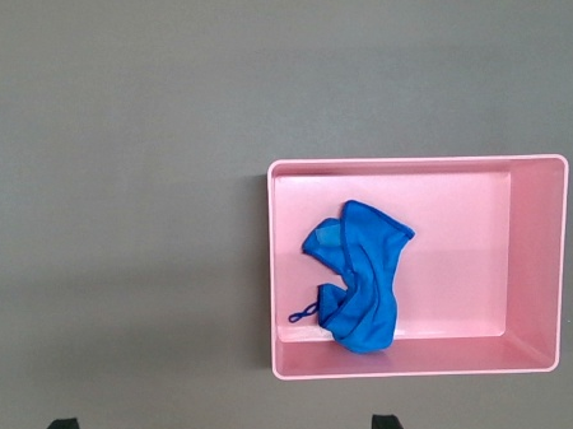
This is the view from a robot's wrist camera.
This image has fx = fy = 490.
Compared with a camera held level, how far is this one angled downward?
roughly 85°
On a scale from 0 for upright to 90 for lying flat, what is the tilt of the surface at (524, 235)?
roughly 8°
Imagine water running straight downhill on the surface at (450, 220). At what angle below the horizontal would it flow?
roughly 0°
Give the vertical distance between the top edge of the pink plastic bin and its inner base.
roughly 0.089 m
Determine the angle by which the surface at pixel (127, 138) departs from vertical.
roughly 90°
